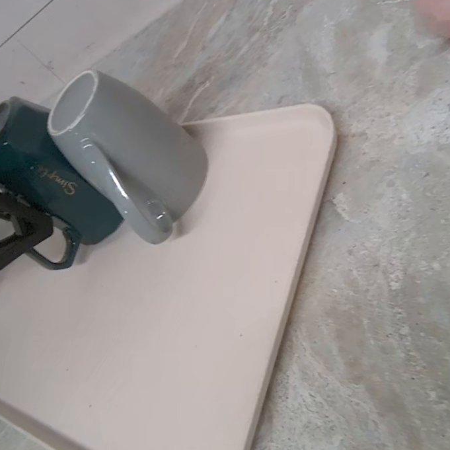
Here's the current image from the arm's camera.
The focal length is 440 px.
<question>Vertically in the image, from the grey mug to the tray @ [121, 353]: up or down?</question>
<answer>down</answer>
<question>From what you can see, is the grey mug too wide to fit between fingers opened to 1in?</question>
<answer>yep</answer>
